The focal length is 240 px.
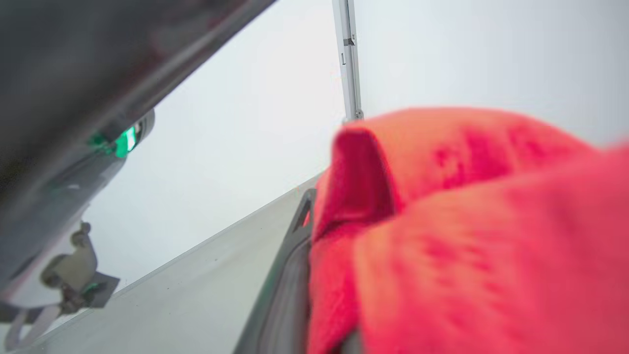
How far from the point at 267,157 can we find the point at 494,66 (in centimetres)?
67.8

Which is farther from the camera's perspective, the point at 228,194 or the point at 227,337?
the point at 228,194

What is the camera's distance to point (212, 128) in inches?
25.66

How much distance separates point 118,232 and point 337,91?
791 millimetres

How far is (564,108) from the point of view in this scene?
0.523m

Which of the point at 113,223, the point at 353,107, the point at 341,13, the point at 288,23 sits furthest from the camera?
the point at 353,107

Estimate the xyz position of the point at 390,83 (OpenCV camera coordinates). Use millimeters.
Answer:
(267, -403, 854)

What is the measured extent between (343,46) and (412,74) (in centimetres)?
24.9

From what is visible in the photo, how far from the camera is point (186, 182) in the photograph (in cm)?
67.1

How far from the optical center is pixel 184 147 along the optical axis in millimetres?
629

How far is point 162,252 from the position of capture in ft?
2.275

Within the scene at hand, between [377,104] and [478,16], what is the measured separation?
419 millimetres

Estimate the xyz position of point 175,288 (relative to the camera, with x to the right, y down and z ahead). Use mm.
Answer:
(-425, 281, 703)

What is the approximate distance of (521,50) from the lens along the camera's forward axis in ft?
1.756

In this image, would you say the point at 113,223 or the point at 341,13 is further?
the point at 341,13

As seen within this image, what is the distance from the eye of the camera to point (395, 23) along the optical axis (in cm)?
73.3

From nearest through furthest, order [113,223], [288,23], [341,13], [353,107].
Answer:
[113,223] < [288,23] < [341,13] < [353,107]

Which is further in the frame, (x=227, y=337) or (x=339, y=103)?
(x=339, y=103)

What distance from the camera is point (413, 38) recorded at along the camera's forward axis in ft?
2.342

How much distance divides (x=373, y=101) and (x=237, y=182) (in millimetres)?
615

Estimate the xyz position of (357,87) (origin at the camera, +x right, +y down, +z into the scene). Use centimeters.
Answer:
(16.5, -43.3, 95.4)

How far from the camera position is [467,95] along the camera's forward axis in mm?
676

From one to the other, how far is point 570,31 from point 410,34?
0.388m
